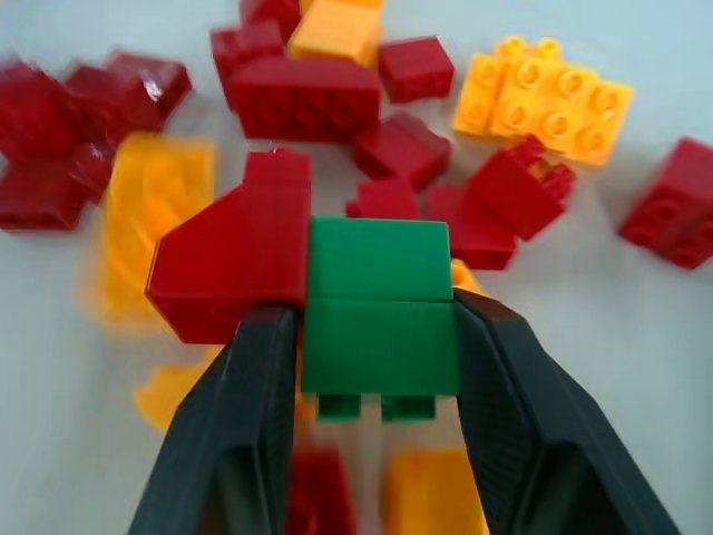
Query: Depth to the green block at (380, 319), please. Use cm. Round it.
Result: 9cm.
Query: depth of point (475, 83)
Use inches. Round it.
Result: 7in, roughly.
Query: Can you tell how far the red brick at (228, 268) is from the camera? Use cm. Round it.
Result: Around 9cm.
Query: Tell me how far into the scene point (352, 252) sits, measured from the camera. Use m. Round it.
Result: About 0.10m from the camera.
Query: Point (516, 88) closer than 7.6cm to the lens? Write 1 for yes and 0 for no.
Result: 0
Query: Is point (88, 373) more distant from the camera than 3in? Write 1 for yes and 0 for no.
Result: 1
